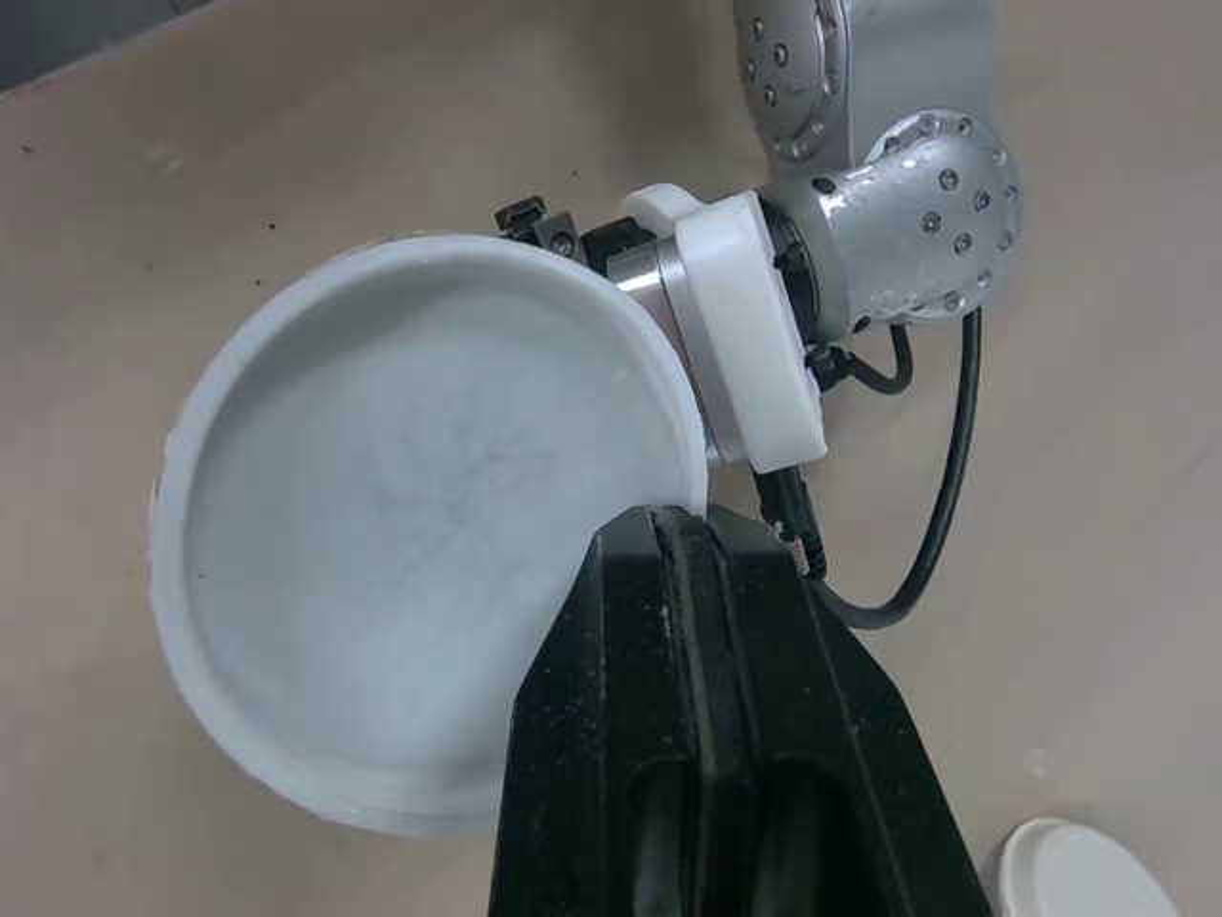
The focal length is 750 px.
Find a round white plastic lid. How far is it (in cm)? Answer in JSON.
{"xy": [401, 457], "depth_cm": 10.1}
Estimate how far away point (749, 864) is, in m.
0.060
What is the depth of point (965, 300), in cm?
19.7
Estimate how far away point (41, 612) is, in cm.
18.6
